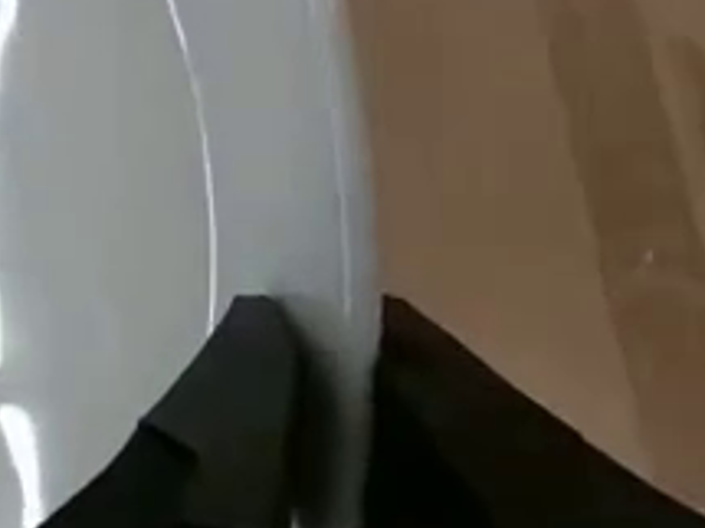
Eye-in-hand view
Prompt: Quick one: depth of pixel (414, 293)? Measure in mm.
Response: 178

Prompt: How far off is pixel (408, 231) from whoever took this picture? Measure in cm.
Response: 17.6

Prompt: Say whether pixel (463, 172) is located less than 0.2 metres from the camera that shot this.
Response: Yes.

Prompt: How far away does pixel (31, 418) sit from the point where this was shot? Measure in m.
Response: 0.147

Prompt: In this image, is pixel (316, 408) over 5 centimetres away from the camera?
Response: Yes.

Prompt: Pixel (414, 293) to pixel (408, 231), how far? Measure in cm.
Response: 1.0

